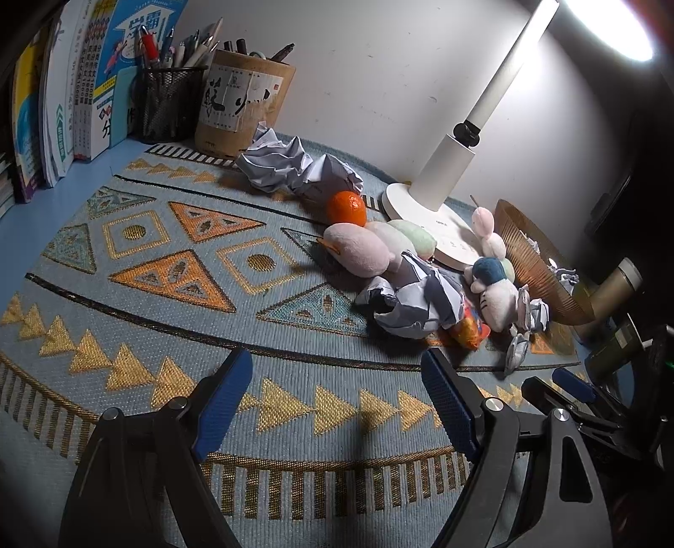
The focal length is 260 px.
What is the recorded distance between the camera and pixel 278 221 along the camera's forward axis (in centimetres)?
20.9

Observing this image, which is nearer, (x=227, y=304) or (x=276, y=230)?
(x=227, y=304)

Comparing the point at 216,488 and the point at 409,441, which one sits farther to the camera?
the point at 409,441

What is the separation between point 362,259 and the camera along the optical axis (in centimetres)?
17.5

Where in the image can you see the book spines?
(84, 105)

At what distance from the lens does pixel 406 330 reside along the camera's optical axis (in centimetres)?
15.4

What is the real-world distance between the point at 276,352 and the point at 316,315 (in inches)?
1.48

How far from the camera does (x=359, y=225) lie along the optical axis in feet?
0.677

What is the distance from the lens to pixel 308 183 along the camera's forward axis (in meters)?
0.220

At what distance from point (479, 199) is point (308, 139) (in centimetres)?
30.9

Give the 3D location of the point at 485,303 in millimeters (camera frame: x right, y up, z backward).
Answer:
(149, -22, -225)

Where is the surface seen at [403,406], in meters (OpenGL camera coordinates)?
(0.042, -0.075, -0.140)

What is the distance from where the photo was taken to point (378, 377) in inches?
5.81

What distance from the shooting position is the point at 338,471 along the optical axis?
102 millimetres

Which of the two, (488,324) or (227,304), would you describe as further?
(488,324)

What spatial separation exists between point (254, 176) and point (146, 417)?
203 millimetres

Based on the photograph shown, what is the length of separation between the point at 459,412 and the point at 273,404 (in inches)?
3.36

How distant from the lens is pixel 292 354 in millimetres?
137
